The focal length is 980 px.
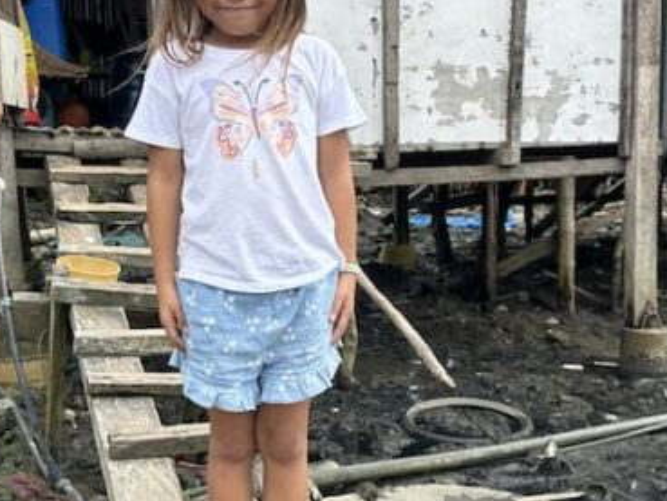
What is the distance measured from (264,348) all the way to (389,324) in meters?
5.75

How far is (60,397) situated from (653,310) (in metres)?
4.09

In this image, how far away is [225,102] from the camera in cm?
222

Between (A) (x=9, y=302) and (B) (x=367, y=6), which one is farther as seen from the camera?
(B) (x=367, y=6)

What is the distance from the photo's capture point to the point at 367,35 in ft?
19.6

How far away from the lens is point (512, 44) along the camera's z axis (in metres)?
6.22

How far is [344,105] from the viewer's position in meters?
2.34

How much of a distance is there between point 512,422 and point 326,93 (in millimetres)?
3941

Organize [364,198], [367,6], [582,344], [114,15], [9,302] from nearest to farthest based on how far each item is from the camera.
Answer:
[9,302], [367,6], [582,344], [114,15], [364,198]

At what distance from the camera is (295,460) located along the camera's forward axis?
7.79 feet

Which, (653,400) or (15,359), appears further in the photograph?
(653,400)

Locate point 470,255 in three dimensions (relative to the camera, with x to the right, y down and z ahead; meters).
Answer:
(1.55, 0.06, 11.13)

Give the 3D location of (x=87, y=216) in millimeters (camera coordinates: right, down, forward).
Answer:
(-1255, -175, 4941)

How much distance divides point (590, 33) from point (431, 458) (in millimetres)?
3330

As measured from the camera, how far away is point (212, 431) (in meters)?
2.37

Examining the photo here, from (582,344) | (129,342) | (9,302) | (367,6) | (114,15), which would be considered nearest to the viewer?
(129,342)

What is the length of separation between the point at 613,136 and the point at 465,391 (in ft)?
6.40

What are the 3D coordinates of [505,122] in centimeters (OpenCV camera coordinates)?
(109, -82, 631)

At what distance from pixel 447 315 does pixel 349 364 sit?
2208mm

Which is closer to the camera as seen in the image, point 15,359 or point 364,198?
point 15,359

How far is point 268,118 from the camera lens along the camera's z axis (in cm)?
224

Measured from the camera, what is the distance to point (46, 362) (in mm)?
5111

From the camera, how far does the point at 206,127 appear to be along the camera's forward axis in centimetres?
222
